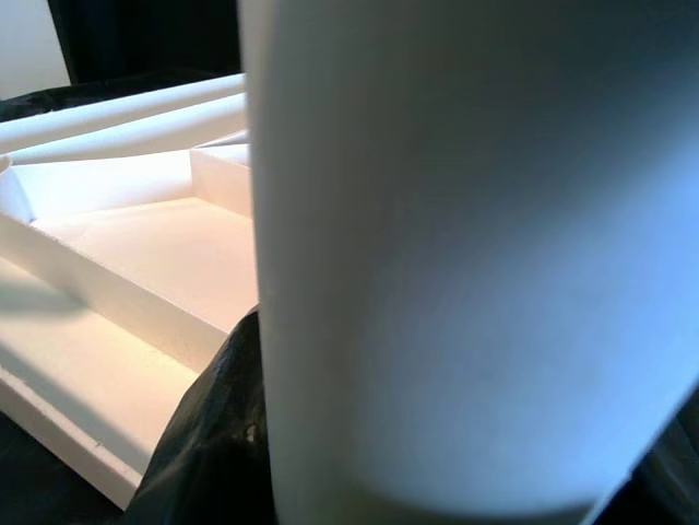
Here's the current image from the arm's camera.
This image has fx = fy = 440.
What's the camera's distance to the point at column 104, row 412?
[1] 149 mm
[2] 89 mm
[3] 249 mm

[1]

The point at column 4, row 440 vs the point at column 379, row 150: is the first one nearer the camera?
[1] No
[2] Yes

[1]

What's the distance to the point at column 39, row 485 from the camera position?
[1] 194 mm
[2] 84 mm
[3] 55 mm
[4] 128 mm

[4]

Estimate the camera's range to the point at column 299, row 66.
[1] 45 mm
[2] 24 mm

[1]

How far into the scene is the point at column 535, row 60, counting from the camera?
[1] 41 mm
[2] 19 mm

[1]

